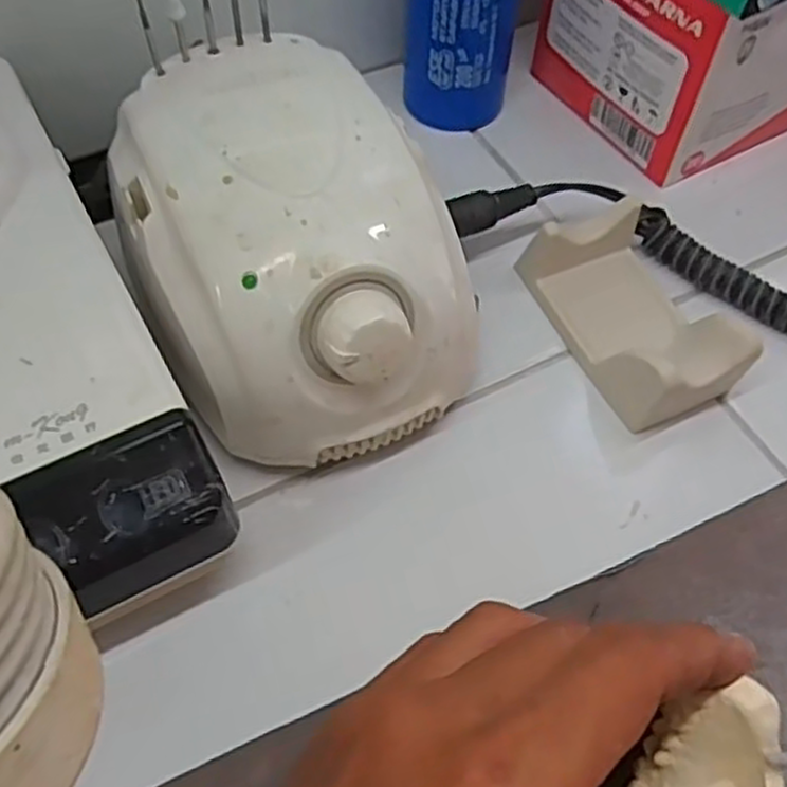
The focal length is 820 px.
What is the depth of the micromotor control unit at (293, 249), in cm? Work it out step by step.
Opposite edges: (189, 49), (387, 444)
True span ≈ 15.8 cm
Apparent span = √((387 − 189)² + (444 − 49)²) = 442 px
Distance from the camera = focal length × true span ÷ apparent span = 820 × 15.8 ÷ 442 = 29.3 cm
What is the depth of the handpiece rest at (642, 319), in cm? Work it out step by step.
Opposite edges: (550, 222), (700, 404)
True span ≈ 9.1 cm
Apparent span = √((700 − 550)² + (404 − 222)²) = 236 px
Distance from the camera = focal length × true span ÷ apparent span = 820 × 9.1 ÷ 236 = 31.6 cm
